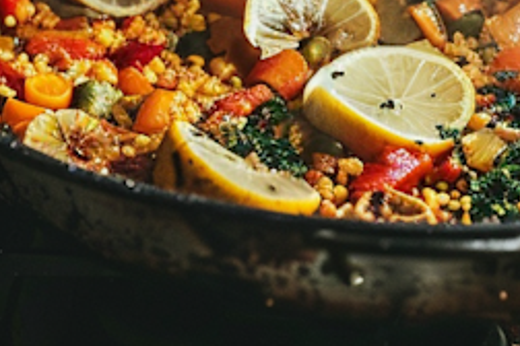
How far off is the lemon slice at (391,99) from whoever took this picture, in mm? ~809 millimetres
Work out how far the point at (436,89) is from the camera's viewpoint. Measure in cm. ~81.2 centimetres
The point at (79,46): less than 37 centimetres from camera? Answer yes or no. no
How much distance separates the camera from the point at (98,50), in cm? ~85.0 centimetres
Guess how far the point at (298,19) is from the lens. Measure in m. ~0.864 metres
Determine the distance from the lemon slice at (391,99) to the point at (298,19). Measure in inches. ~2.8 inches
